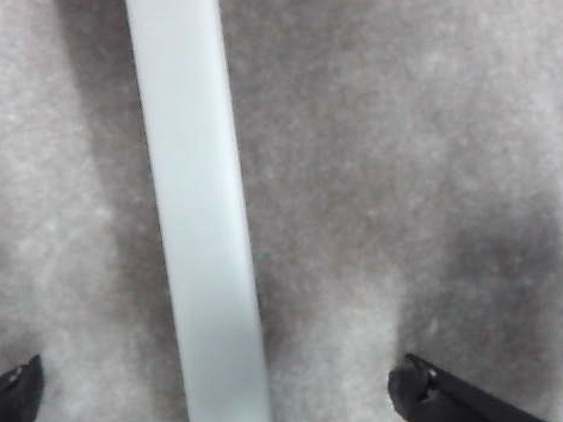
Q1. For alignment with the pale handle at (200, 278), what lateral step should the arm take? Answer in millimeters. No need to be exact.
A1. 5 millimeters left or so.

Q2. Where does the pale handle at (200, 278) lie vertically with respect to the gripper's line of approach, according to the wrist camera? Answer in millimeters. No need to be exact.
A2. That's 27 millimeters up, gripper frame.

